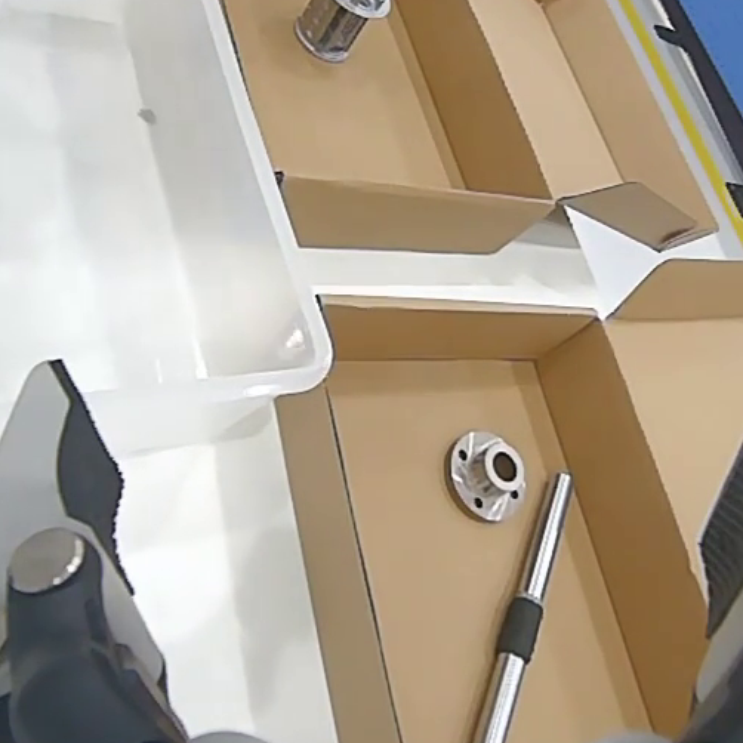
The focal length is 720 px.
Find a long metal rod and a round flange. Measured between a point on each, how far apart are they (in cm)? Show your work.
Long metal rod: pixel (524, 612), depth ≈ 37.7 cm
Round flange: pixel (486, 469), depth ≈ 41.2 cm
Difference in the image plane ≈ 6.8 cm
Depth difference = 41.2 − 37.7 = 3.5 cm
Total distance = √(difference in the image plane² + depth difference²) = √(6.8² + 3.5²) = 7.6 cm
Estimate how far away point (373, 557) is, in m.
0.360
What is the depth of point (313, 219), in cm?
43.9
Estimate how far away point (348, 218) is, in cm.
44.9
